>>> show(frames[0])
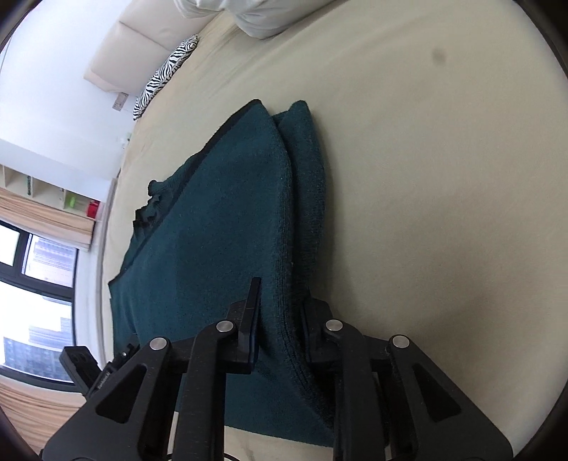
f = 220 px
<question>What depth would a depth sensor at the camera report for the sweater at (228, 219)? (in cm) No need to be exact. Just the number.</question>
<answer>16</answer>
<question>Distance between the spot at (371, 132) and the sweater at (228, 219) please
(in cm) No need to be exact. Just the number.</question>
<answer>12</answer>
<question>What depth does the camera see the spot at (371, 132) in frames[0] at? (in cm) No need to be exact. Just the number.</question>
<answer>11</answer>
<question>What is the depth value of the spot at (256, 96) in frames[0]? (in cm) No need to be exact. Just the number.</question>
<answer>20</answer>
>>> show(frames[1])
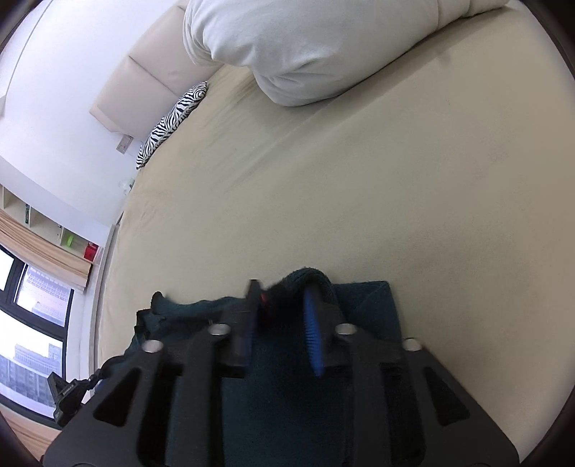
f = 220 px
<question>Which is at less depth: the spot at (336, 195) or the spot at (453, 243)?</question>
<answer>spot at (453, 243)</answer>
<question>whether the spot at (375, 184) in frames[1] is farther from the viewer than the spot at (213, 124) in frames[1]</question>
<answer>No</answer>
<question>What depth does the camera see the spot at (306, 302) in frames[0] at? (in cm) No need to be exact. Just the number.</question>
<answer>10</answer>
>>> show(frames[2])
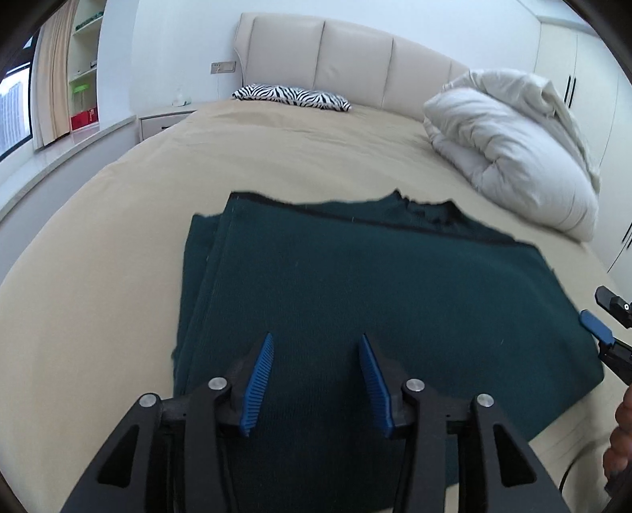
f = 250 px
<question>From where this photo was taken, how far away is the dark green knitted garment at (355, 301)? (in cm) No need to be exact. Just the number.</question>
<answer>16</answer>
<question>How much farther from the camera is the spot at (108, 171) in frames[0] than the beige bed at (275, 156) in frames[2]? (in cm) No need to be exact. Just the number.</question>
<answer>116</answer>
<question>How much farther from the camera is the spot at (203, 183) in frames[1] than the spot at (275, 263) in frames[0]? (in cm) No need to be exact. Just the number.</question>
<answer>22</answer>
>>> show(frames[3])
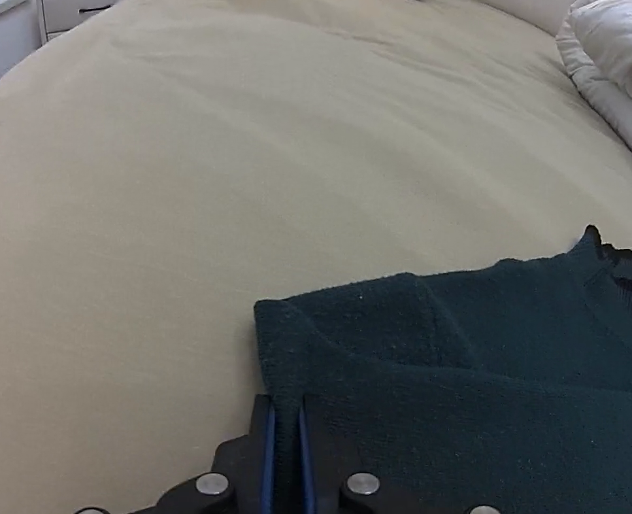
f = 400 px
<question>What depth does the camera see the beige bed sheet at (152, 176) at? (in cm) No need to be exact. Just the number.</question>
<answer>21</answer>
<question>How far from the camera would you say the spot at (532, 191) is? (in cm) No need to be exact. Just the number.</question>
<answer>29</answer>
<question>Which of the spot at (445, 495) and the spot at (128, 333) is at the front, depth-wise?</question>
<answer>spot at (445, 495)</answer>
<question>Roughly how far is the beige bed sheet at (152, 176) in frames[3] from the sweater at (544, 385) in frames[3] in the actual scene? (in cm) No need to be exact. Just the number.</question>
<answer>22</answer>
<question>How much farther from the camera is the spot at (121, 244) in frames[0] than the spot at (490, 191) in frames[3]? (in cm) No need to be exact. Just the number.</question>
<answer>12</answer>
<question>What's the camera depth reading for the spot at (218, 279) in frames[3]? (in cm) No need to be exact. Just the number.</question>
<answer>17</answer>
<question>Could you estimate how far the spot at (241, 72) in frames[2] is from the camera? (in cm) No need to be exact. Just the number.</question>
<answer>134</answer>
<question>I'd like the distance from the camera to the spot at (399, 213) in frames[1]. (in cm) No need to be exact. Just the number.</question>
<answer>13</answer>
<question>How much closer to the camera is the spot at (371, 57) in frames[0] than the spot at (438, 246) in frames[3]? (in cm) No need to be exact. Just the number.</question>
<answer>9</answer>
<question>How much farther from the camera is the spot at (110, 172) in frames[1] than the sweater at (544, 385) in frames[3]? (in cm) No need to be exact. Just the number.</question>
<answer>136</answer>
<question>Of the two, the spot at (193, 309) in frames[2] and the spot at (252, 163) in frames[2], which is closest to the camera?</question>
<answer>spot at (193, 309) in frames[2]</answer>
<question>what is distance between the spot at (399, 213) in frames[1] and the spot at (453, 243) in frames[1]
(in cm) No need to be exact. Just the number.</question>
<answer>4</answer>
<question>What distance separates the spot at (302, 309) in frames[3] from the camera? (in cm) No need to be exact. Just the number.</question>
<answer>15</answer>
